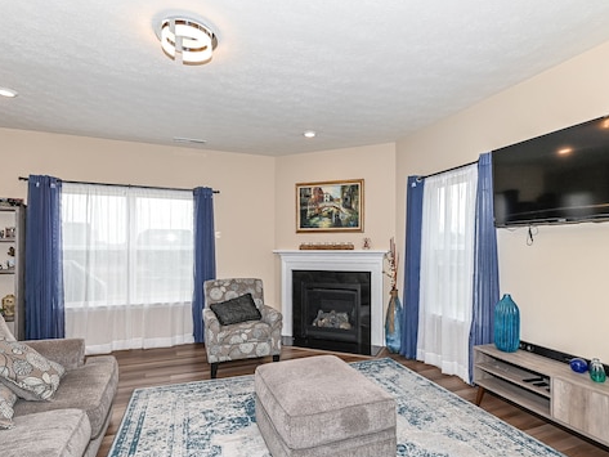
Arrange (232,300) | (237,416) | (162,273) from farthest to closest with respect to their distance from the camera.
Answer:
(162,273) → (232,300) → (237,416)

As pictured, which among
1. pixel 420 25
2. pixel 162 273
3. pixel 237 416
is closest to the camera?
pixel 420 25

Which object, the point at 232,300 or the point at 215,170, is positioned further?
the point at 215,170

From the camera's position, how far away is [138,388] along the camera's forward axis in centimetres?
353

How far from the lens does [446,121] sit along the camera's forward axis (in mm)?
4096

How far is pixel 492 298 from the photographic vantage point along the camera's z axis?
330 cm

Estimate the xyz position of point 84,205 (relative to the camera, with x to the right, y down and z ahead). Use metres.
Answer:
(-2.84, -0.29, 4.78)

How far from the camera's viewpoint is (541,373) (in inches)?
98.4

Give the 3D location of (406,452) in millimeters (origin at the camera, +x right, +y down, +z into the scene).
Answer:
(682, 1500, 2329)

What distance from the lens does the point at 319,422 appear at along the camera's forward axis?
6.35 ft

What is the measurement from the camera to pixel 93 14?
227 cm

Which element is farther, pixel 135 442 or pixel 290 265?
pixel 290 265

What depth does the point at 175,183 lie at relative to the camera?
527 centimetres

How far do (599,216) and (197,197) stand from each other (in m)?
4.52

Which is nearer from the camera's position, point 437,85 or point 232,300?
point 437,85

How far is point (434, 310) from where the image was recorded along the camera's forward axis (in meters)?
4.15

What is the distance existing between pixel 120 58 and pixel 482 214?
3.32m

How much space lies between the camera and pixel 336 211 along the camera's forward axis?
528cm

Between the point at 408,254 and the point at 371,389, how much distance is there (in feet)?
8.38

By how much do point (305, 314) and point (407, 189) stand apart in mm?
2236

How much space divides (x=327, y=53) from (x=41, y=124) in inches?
141

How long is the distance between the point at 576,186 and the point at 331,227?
10.5 ft

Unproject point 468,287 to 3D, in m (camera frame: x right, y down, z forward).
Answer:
(1.69, 0.62, 3.65)
